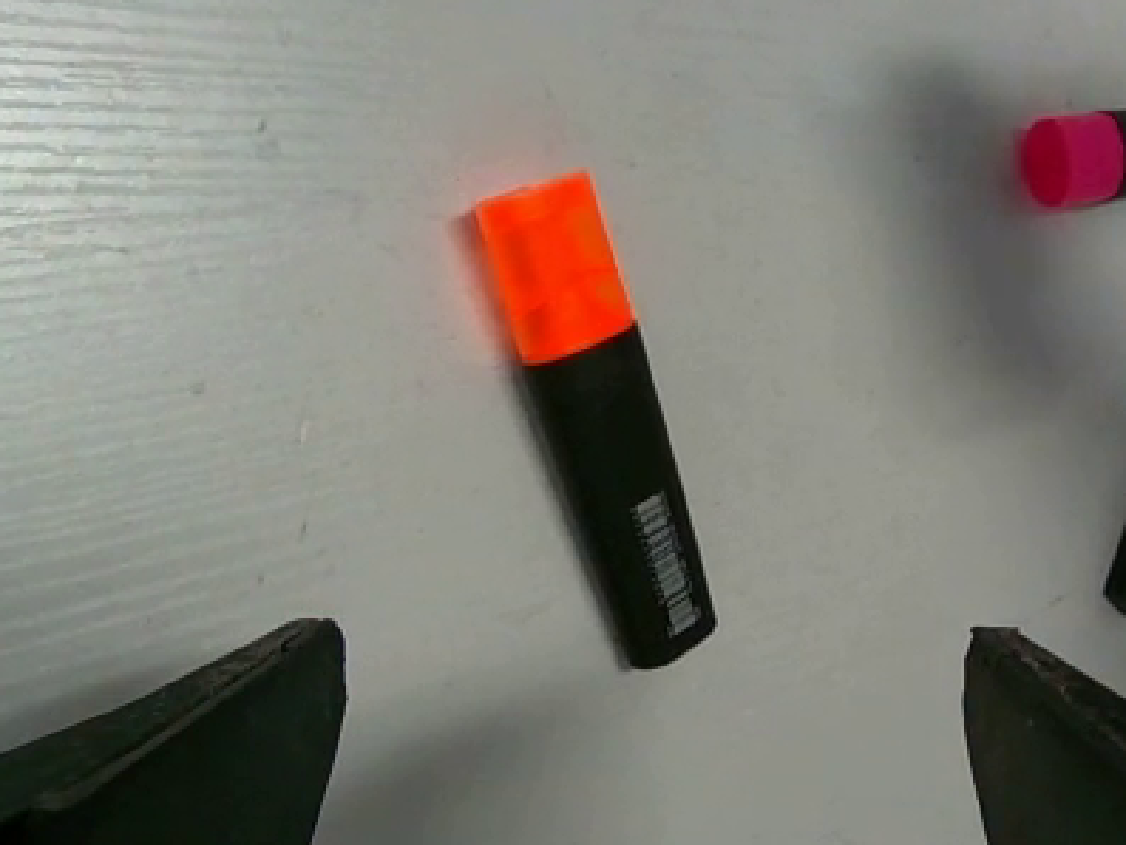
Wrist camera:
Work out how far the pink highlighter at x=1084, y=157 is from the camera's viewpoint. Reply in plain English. 13.0 inches.
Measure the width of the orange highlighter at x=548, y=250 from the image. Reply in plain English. Something like 1.0 inches.
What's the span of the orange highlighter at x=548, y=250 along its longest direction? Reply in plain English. 4.1 inches end to end.
